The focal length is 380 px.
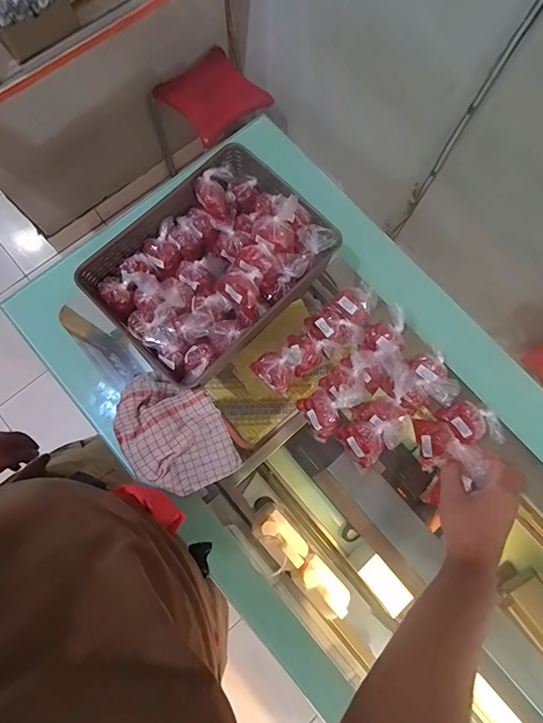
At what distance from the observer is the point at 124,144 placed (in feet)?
4.562

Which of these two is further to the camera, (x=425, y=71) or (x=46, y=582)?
(x=425, y=71)

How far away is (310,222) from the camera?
0.607 m

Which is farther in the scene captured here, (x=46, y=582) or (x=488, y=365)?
(x=488, y=365)

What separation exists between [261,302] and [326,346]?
122 mm

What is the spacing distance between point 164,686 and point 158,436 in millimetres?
348

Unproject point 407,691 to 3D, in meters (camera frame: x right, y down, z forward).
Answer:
(0.135, 0.327, 0.380)

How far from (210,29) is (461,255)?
1139 millimetres

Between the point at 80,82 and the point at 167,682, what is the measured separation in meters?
1.439

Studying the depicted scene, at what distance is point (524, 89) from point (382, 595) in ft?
3.662

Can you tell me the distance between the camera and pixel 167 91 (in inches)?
48.09

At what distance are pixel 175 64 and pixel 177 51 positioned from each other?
0.040 meters

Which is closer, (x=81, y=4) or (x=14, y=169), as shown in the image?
(x=81, y=4)

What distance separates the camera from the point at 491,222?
3.431 ft

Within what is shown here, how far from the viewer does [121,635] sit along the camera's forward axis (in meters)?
0.266

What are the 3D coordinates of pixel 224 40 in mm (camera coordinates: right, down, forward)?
(-167, -1148, 1368)

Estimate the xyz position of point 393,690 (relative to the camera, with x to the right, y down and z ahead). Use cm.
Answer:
(12.3, 33.1, 38.6)

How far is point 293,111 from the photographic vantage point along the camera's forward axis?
1504 mm

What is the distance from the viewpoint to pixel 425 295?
1037mm

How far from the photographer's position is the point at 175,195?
61.1 cm

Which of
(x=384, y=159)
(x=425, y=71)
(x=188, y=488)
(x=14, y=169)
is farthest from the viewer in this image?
(x=14, y=169)

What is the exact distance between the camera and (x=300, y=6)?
1.162 m

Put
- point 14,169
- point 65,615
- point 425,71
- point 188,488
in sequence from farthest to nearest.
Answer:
point 14,169 → point 425,71 → point 188,488 → point 65,615
